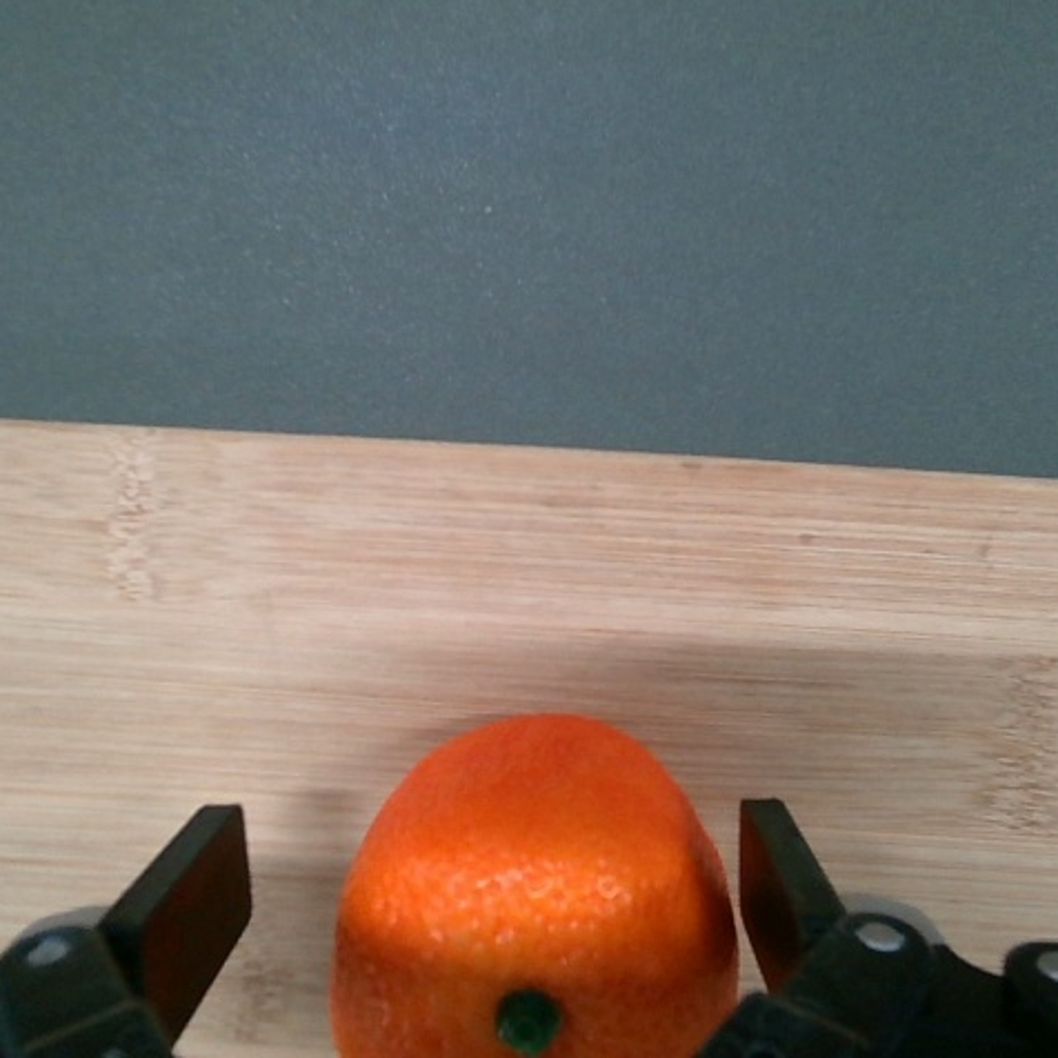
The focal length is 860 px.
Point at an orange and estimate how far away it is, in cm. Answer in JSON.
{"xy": [536, 907], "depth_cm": 12.1}
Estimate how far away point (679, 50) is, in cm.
17.5
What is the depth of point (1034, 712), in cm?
17.3
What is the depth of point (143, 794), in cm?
17.8
